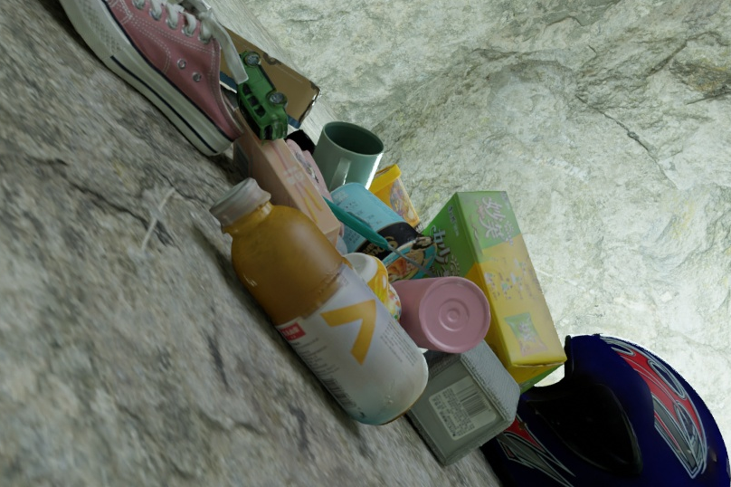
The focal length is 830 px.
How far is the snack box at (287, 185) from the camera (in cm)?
77.8
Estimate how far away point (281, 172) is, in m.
0.899
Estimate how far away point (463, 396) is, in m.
0.734
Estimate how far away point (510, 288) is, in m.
0.904
